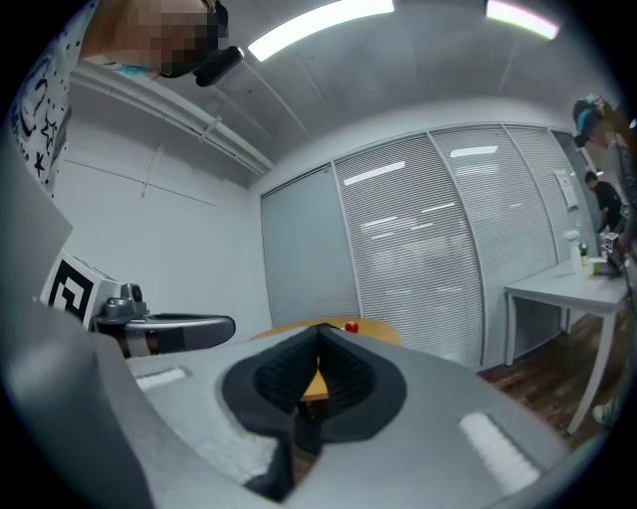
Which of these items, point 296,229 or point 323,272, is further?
point 296,229

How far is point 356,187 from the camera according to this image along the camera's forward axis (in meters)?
1.46

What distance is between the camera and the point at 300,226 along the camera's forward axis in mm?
1703

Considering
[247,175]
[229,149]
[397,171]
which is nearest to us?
[397,171]

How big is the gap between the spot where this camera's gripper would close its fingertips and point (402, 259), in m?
1.34

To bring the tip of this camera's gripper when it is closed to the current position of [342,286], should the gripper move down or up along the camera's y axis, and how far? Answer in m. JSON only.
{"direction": "down", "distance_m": 0.259}

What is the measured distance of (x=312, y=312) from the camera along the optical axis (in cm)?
153.5

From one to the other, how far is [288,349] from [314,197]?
1.74 m

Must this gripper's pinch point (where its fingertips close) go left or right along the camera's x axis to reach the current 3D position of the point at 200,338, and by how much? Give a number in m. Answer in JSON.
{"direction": "left", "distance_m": 0.110}

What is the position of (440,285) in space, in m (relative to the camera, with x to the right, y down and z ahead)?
(1.020, 0.265, 1.068)

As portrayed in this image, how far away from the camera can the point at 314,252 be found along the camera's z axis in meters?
1.60

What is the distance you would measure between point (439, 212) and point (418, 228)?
254 millimetres

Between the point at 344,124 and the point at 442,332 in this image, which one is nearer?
the point at 442,332

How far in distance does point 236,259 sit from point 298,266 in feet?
2.44

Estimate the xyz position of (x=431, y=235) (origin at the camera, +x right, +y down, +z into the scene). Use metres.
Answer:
(0.973, -0.171, 1.139)

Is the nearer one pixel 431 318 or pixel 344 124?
pixel 431 318

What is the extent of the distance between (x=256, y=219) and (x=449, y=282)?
7.632 feet

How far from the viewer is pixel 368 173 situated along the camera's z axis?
4.674 ft

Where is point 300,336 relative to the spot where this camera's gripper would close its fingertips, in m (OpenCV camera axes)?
(-0.007, 0.004, -0.010)

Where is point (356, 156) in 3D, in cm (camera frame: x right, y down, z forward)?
(41.2, -110.4, 149.6)

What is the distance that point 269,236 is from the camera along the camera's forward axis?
188.6cm

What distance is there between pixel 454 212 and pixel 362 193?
88.8cm

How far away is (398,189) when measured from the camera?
1.29 m

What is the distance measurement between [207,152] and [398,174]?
8.032 ft

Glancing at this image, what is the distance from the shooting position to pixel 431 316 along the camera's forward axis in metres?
1.07

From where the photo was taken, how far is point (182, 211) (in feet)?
3.92

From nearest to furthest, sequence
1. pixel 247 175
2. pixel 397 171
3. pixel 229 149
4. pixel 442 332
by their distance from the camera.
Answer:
pixel 442 332, pixel 397 171, pixel 229 149, pixel 247 175
